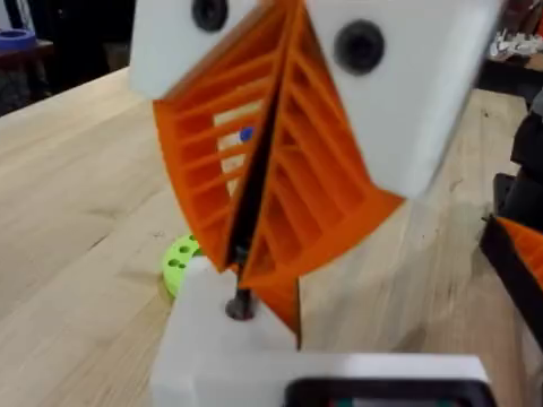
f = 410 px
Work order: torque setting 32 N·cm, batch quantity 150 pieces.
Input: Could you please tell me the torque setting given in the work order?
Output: 32 N·cm
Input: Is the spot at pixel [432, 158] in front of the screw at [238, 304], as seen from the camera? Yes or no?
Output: Yes.
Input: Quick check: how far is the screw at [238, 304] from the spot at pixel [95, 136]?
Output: 516 mm.
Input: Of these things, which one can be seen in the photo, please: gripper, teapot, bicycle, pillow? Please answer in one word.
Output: Gripper
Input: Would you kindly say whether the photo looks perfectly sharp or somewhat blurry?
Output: Somewhat blurry
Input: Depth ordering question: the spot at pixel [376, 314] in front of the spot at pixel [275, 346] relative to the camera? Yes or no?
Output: No.
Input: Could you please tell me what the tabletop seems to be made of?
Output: Light-coloured wood
